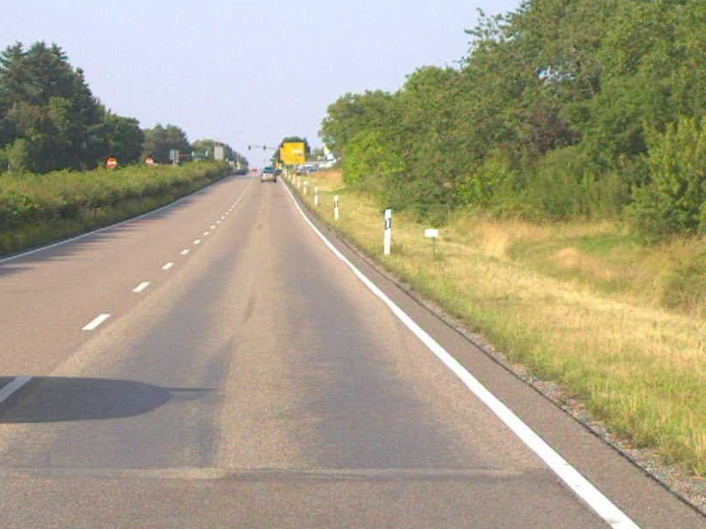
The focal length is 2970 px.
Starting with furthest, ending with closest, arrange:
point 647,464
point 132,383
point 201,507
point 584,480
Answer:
point 132,383, point 647,464, point 584,480, point 201,507

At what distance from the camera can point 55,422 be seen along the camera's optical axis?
1961 centimetres

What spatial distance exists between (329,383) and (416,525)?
1021 cm

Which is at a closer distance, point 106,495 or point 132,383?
point 106,495

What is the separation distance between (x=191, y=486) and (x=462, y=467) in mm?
1879

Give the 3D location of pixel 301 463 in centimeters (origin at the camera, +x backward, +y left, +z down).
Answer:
(-1692, 29, 113)

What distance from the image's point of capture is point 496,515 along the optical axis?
14117 mm

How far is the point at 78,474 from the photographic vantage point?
16.1m

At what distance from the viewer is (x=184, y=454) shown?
1716 centimetres

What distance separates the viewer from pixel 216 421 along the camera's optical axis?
19704 mm

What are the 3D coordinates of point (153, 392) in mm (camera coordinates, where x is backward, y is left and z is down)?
(-22536, 1514, 970)

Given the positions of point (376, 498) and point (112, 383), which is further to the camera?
point (112, 383)

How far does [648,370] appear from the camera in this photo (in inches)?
987

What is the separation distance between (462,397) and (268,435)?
3686 mm

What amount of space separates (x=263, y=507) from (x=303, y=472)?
1.96 m

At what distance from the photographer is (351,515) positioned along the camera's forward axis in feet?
46.3

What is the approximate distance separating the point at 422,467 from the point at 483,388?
6.59 metres

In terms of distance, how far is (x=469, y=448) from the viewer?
1767 cm

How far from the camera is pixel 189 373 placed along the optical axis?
2497cm

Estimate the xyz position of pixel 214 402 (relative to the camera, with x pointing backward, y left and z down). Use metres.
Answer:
(-21.59, 1.01, 1.00)

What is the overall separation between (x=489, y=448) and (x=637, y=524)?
3947mm

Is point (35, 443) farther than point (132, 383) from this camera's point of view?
No

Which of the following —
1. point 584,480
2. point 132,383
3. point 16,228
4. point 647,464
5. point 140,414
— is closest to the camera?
point 584,480
